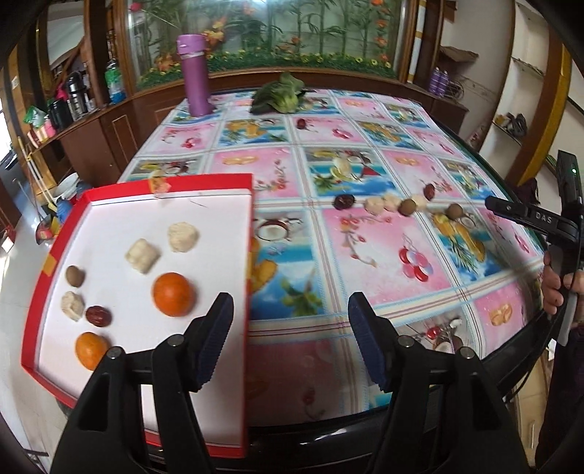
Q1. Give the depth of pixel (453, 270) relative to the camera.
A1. Looks like 207 mm.

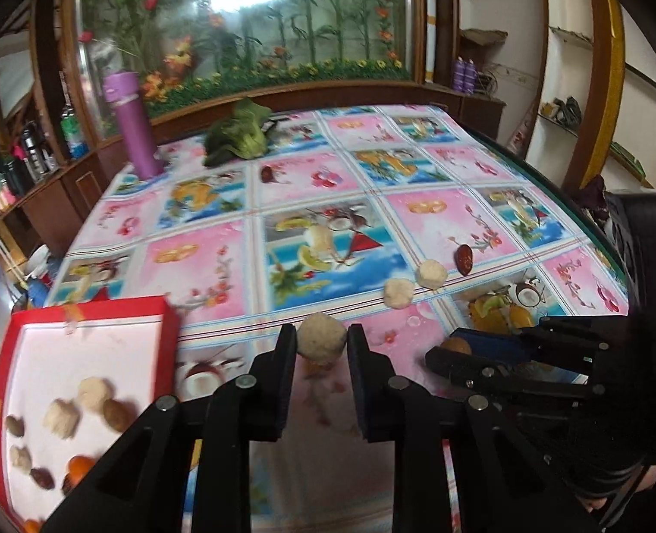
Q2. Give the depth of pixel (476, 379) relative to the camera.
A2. Looks like 112 mm.

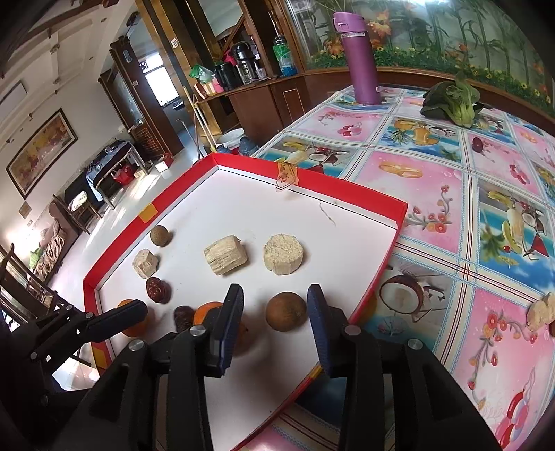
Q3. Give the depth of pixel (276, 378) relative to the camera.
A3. Looks like 107 mm.

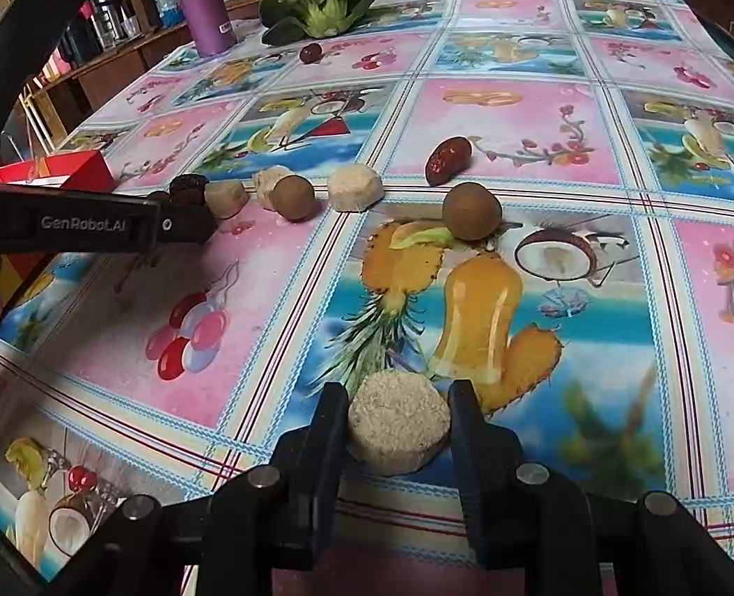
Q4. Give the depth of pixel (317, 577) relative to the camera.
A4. Looks like 99 mm.

